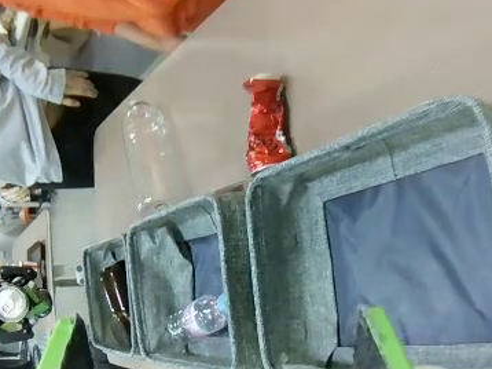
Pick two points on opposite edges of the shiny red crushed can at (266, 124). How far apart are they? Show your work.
Actual size ≈ 4.7 cm
Endpoints: (250, 125), (287, 123)
Size in pixels = √((287 − 250)² + (125 − 123)²) = 37 px
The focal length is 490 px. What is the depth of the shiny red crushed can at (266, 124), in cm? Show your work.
Depth = focal length × actual size / size in pixels = 490 × 4.7 / 37 = 62.2 cm
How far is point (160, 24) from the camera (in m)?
0.82
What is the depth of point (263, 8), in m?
0.66
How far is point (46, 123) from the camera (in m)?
1.19
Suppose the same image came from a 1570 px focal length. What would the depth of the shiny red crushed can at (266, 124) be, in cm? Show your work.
Depth = focal length × actual size / size in pixels = 1570 × 4.7 / 37 = 199.4 cm
